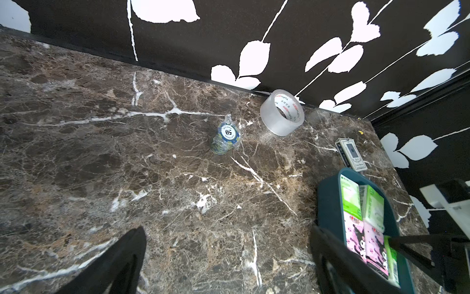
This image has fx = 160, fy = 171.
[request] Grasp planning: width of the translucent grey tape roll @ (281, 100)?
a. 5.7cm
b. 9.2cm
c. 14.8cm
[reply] b. 9.2cm
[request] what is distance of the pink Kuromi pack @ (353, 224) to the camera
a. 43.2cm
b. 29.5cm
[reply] b. 29.5cm
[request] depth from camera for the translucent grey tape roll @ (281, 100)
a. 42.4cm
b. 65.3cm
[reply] a. 42.4cm
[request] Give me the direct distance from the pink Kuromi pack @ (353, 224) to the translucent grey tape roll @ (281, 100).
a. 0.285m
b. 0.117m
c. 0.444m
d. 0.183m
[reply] a. 0.285m
